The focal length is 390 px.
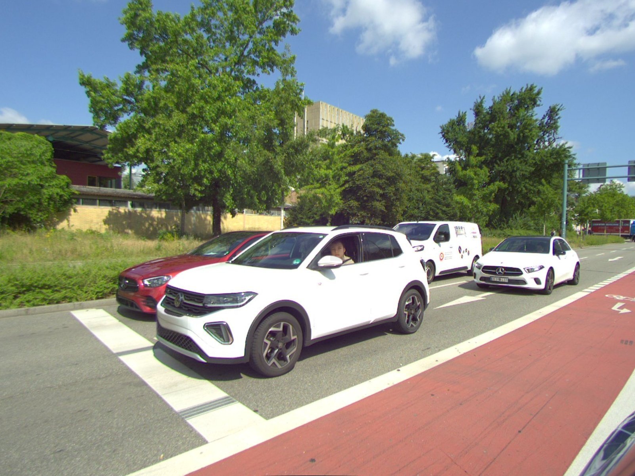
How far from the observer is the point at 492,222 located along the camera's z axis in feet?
168

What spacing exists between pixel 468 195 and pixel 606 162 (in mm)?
21967

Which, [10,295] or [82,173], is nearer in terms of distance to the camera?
[10,295]

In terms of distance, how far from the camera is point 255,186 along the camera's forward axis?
17157mm

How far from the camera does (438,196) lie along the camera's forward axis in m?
43.5

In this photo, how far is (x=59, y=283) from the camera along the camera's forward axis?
7634 millimetres

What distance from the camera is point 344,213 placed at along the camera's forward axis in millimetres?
40179

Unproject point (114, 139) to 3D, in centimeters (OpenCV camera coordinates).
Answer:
(-1074, -503, 2061)

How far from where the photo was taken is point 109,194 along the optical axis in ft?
86.0

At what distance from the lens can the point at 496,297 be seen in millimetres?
9038

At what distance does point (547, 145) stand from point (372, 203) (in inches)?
1255

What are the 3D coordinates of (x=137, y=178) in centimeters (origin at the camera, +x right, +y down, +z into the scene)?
(-849, -269, 1840)

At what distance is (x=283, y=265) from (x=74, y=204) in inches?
996

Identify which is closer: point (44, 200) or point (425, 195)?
point (44, 200)

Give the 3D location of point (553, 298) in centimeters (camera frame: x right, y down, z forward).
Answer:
(522, 130, 881)

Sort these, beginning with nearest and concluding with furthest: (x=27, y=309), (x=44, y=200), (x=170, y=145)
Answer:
(x=27, y=309)
(x=170, y=145)
(x=44, y=200)

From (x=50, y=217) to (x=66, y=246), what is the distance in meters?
11.7

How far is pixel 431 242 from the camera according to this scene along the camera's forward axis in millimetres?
11709

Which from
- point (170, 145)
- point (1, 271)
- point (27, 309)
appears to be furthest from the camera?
point (170, 145)

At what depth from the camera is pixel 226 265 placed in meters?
4.73

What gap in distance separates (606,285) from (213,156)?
47.3 feet

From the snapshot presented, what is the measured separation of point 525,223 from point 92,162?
5317 cm

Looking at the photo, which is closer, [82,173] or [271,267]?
[271,267]
